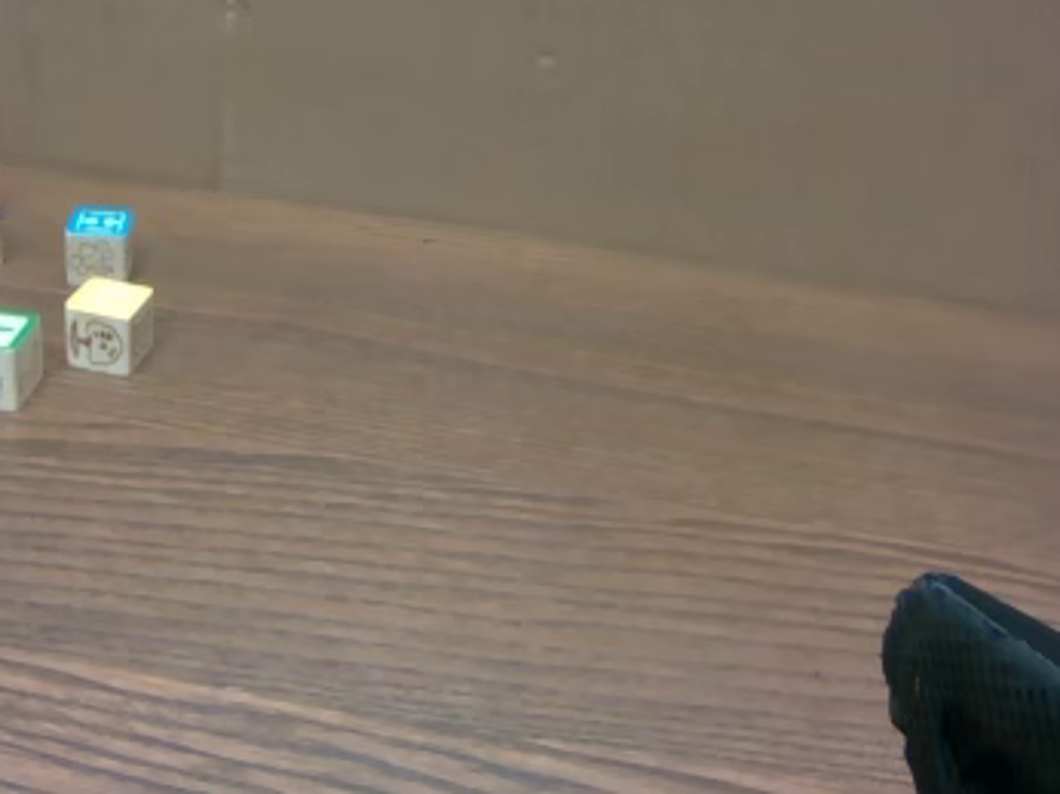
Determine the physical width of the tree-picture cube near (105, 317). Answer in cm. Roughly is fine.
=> 4 centimetres, roughly.
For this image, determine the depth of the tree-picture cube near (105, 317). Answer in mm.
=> The tree-picture cube near (105, 317) sits about 432 millimetres away.
